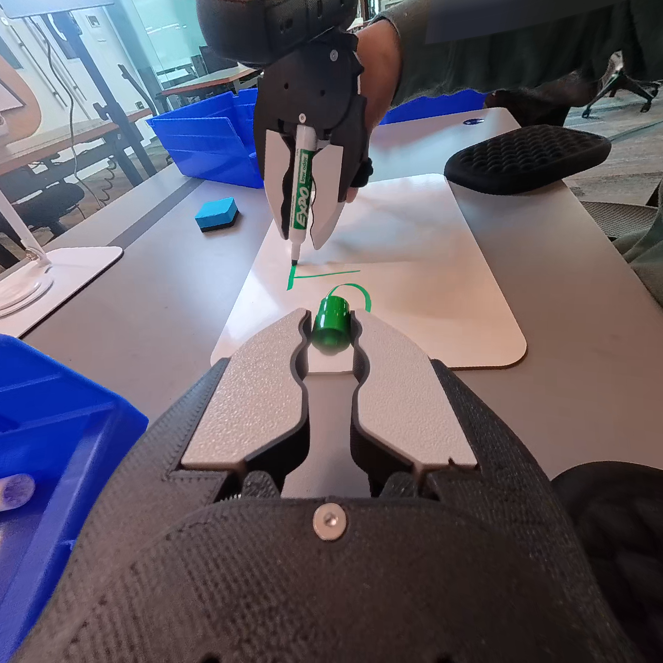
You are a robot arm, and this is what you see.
Prompt: From this vantage point, how far off is the point at column 414, row 419? A rough figure will do. Answer in a sentence.
Response: The point at column 414, row 419 sits 7 cm from the camera.

Prompt: From this vantage point, how far off is the point at column 621, row 198? A rough figure will do. Answer in a sentence.
Response: The point at column 621, row 198 sits 150 cm from the camera.

Prompt: From this vantage point, how far off is the point at column 342, row 205? A rough figure will do. Answer in a sentence.
Response: The point at column 342, row 205 sits 24 cm from the camera.

Prompt: From this vantage point, how far off is the point at column 536, row 619? A rough figure will do. Answer in a sentence.
Response: The point at column 536, row 619 sits 4 cm from the camera.

